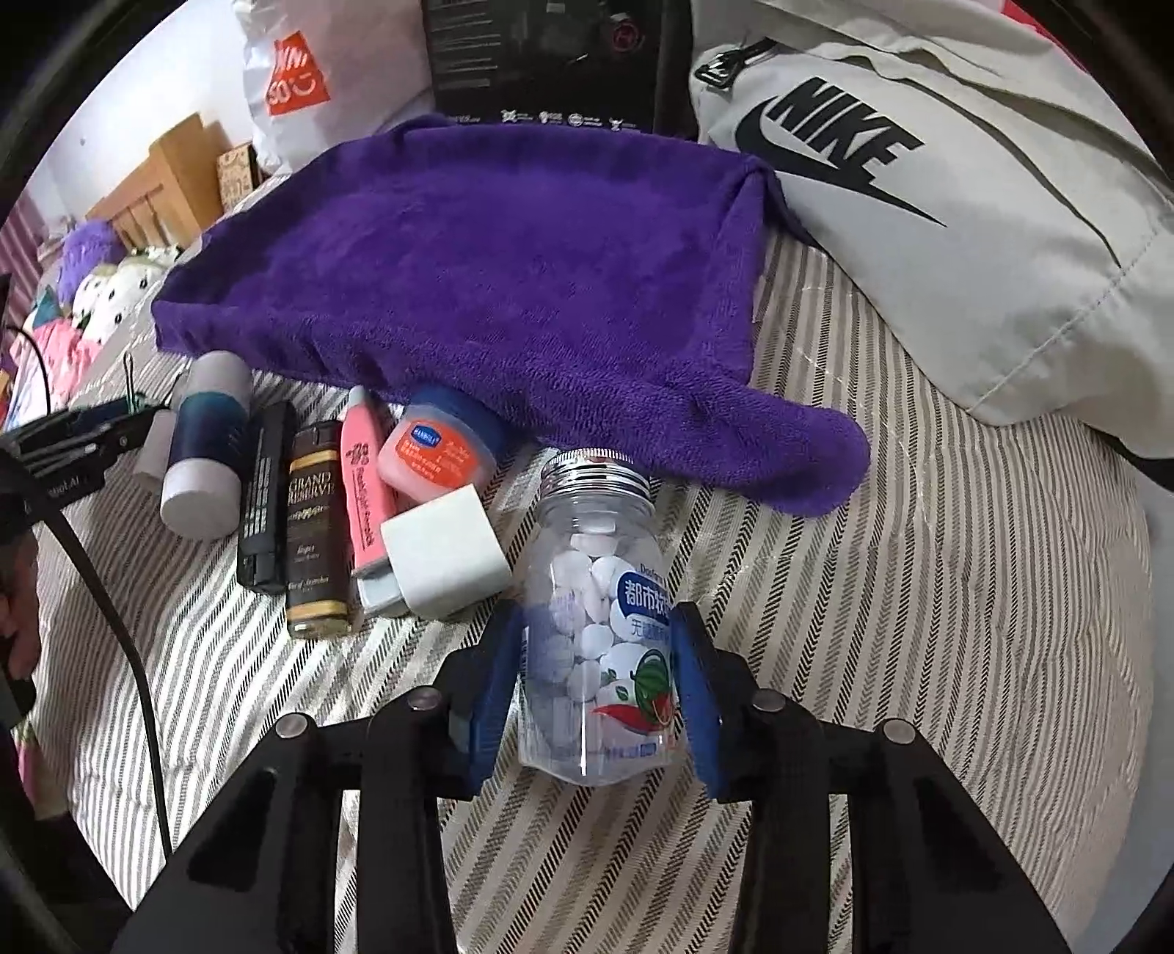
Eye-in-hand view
What does the jar @ column 596, row 667 measure across? Give it in inches. Number only.
Answer:
1.3
farther from camera: the purple towel @ column 572, row 279 or the jar @ column 596, row 667?
Answer:
purple towel
